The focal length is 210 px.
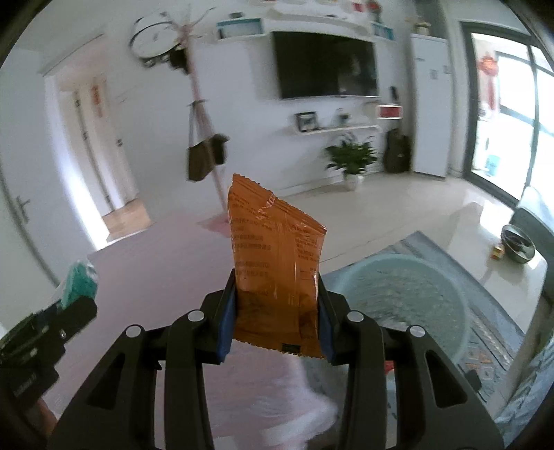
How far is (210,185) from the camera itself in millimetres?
1713

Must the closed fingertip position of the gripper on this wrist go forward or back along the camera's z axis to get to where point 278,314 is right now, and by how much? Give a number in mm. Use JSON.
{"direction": "back", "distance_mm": 32}

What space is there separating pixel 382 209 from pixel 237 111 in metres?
1.422

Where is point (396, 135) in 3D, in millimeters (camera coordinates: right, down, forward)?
(1346, -1004, 1973)

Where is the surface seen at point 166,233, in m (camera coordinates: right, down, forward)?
(-0.227, 0.017, 0.402)

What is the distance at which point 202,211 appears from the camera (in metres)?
1.816

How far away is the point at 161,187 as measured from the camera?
1587 mm

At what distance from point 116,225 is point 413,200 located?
341.6cm

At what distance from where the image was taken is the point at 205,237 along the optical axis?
369 millimetres

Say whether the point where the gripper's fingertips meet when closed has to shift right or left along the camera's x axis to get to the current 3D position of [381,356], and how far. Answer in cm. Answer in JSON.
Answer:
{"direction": "right", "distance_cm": 3.3}

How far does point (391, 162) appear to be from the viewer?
211.0cm

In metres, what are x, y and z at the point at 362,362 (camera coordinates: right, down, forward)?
(0.027, 0.044, 0.054)

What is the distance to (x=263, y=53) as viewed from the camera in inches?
50.32

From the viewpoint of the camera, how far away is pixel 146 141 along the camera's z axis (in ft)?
4.448

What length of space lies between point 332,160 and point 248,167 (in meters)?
0.767

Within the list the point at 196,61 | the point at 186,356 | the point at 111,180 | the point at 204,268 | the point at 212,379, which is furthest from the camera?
the point at 111,180

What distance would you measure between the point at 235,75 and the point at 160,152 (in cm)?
83.7

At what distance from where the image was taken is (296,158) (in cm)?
185.8

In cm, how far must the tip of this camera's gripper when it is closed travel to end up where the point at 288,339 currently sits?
3.9

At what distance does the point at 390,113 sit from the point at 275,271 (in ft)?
7.764

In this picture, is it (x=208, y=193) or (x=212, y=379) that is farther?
(x=208, y=193)

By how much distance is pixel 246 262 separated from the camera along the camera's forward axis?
0.102m

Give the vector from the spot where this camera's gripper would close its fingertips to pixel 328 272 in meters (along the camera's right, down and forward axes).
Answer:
(0.302, 0.239, 1.080)

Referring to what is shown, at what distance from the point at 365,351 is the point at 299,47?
1930 mm

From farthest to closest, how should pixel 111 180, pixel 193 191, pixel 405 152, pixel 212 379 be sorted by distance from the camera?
pixel 111 180
pixel 405 152
pixel 193 191
pixel 212 379

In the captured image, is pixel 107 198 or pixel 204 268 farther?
pixel 107 198

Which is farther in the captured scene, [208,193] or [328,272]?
[208,193]
